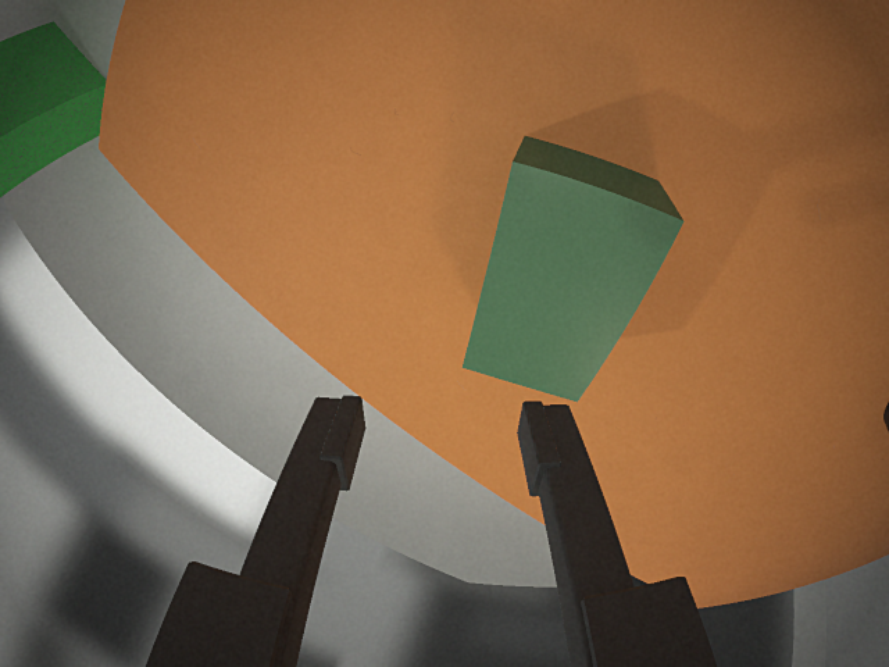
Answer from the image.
**Question:** pointing at the block at (567, 267): required horizontal and vertical move
**Answer:** right by 1.8 in / up by 1.5 in

**Question:** Report the horizontal and vertical correction that brings the gripper in line with point (521, 254).
**Answer:** right by 1.1 in / up by 1.6 in

**Question:** Self-check: in my camera frame, up or down to aim at point (664, 292)?
**Answer:** up

**Question:** What is the full left/right, up/down, forward/back move of the jaws toward point (635, 11)?
**Answer:** right by 2.8 in / up by 5.6 in / forward by 1.7 in

**Question:** Looking at this frame, should the TCP go left to align with point (664, 292)? Answer yes or no.
**Answer:** no

**Question:** Compute the distance along the gripper's forward axis from the finger tips to point (521, 254).
**Answer:** 1.6 in

**Question:** How far is the block at (567, 267) from me, looking through this camera?
**Answer:** 5.0 in

